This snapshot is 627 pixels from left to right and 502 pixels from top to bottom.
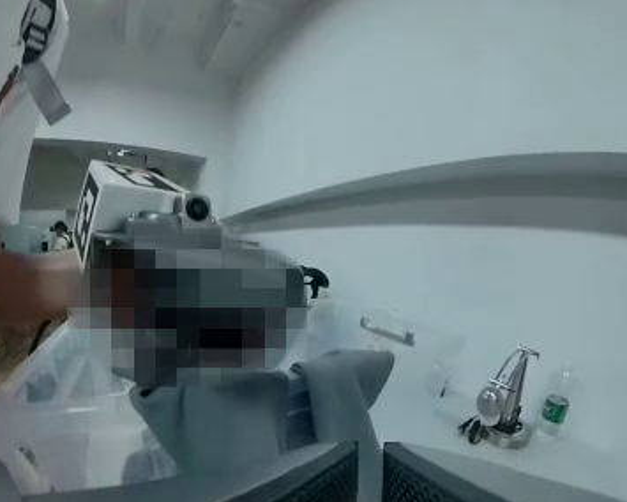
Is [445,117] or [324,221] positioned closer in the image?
[445,117]

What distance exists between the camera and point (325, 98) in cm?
136.0

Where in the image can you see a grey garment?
[341,405]

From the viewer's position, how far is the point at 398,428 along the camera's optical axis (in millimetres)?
556

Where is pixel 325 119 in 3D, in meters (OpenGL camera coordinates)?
(0.045, 0.657, -1.333)

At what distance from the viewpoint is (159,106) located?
2.629 metres

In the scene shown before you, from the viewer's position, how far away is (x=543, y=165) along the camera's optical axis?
0.548 m

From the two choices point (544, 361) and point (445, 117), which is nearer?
point (544, 361)

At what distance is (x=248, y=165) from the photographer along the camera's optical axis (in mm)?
2237

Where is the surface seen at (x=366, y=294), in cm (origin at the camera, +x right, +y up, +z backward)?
(23.4, -18.9, -116.8)

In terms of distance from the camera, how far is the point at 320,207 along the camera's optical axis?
5.083 feet

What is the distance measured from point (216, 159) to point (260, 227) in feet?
4.007

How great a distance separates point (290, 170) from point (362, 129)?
1.949ft

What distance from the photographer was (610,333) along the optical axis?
385mm

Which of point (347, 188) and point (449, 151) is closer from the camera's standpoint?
point (449, 151)

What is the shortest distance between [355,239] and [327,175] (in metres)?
0.319

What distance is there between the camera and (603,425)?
33.0 cm

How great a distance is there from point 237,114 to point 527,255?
2940 mm
